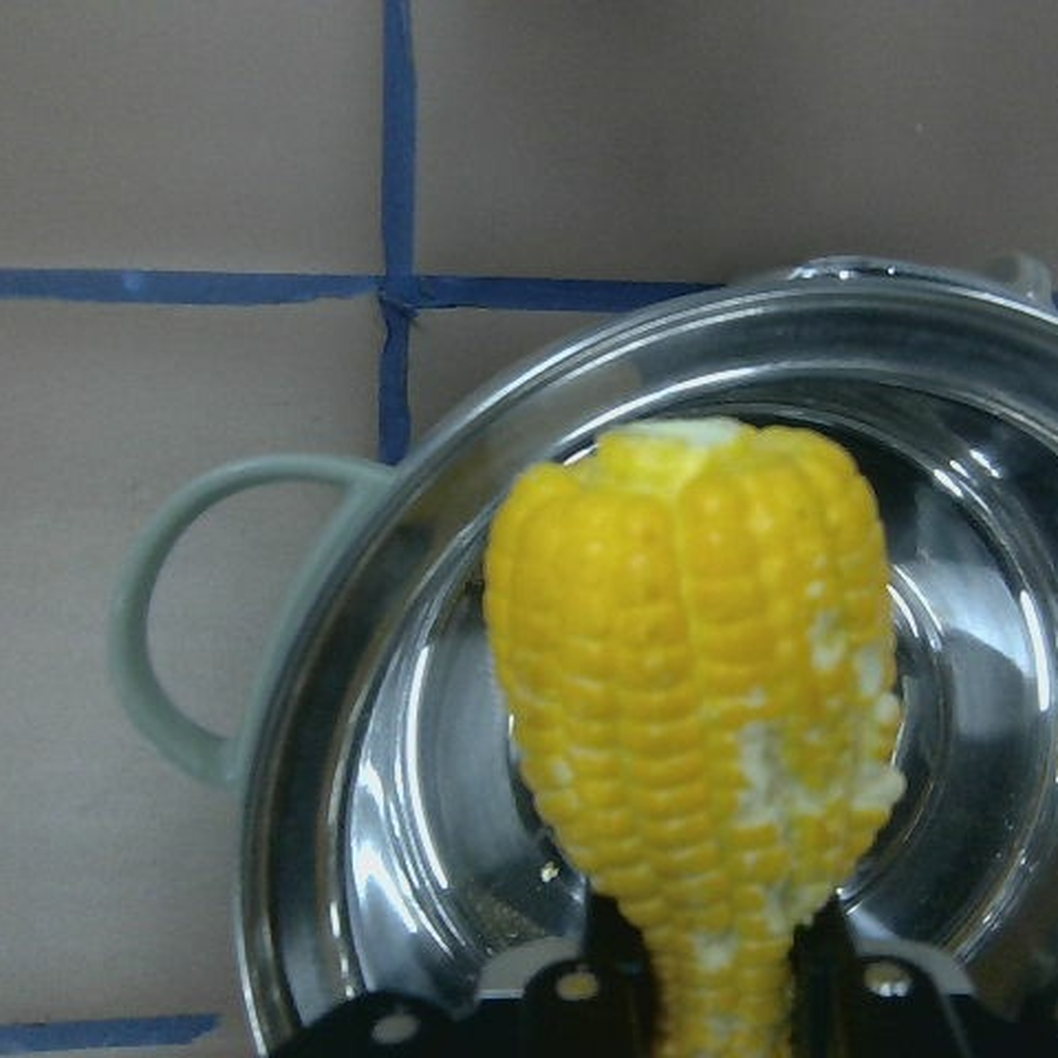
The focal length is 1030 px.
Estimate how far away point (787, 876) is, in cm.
12.8
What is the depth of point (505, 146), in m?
0.320
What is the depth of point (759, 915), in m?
0.128
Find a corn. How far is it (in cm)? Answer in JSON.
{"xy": [693, 686], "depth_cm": 11.9}
